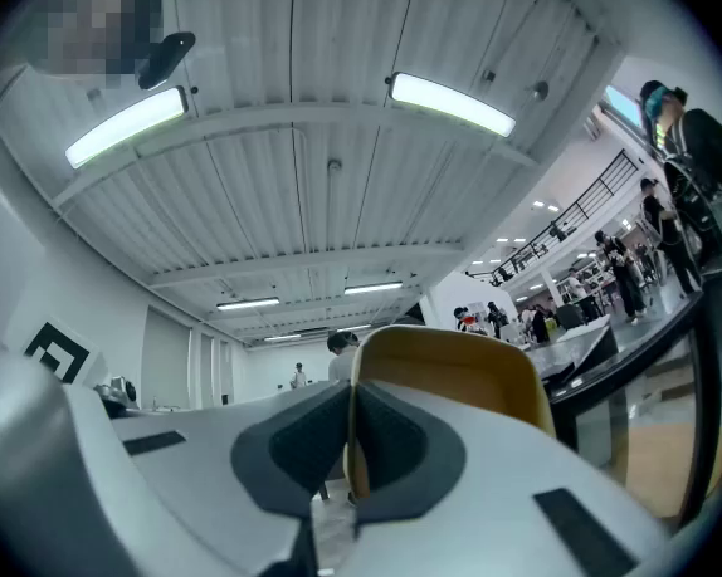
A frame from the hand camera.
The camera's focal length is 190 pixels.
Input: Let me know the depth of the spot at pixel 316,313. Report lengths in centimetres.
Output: Somewhere near 501.6 centimetres.
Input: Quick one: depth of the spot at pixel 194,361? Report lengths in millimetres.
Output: Roughly 3295 millimetres from the viewpoint.
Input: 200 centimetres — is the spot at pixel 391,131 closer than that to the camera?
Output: yep
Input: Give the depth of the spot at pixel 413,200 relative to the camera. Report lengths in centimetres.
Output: I'd estimate 222.6 centimetres.
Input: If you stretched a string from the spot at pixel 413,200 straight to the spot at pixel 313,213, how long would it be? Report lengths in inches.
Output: I'd say 48.7 inches.
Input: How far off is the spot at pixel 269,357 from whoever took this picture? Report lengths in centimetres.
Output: 553.6 centimetres.
